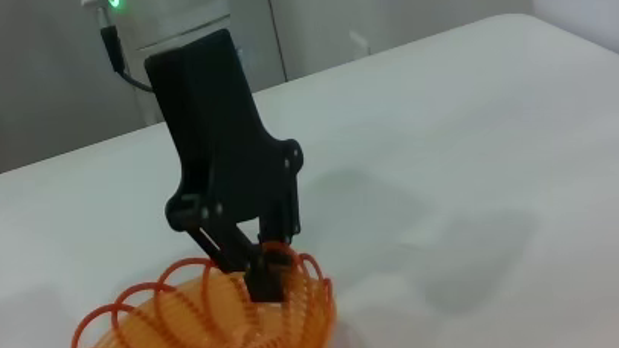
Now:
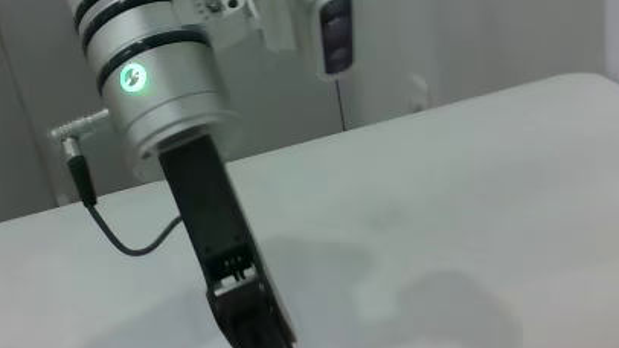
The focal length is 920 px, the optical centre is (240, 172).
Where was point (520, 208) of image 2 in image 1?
[456, 142]
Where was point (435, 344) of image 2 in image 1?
[380, 271]
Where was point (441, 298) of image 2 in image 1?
[384, 230]
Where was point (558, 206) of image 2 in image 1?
[492, 138]
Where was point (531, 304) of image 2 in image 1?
[469, 229]
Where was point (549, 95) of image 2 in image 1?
[481, 36]
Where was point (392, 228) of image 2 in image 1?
[335, 169]
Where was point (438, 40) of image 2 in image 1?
out of view
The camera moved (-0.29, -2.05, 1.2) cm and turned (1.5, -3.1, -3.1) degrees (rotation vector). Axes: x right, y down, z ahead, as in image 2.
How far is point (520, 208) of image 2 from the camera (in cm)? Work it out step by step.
Same point in image 1: (456, 142)
Lens distortion: small
Corrected for the turn = (456, 142) rotated by (-1.5, 3.1, 3.1) degrees = (510, 179)
Shift in y = 179 - 208 = -29 px
Pixels from centre = 179 - 172 = 7 px
Depth = (focal length * move down - pixels from centre * move ahead) / shift = (920 * (-2.05) - 7 * 1.2) / (-29) = (-1886 - 8.4) / (-29) = -1894.4 / (-29) = 65.3 cm
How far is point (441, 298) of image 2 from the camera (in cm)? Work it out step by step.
Same point in image 1: (384, 230)
Lens distortion: small
Corrected for the turn = (384, 230) rotated by (-1.5, 3.1, 3.1) degrees = (432, 264)
Shift in y = 264 - 298 = -34 px
Pixels from centre = 264 - 172 = 92 px
Depth = (focal length * move down - pixels from centre * move ahead) / shift = (920 * (-2.05) - 92 * 1.2) / (-34) = (-1886 - 110.4) / (-34) = -1996.4 / (-34) = 58.7 cm
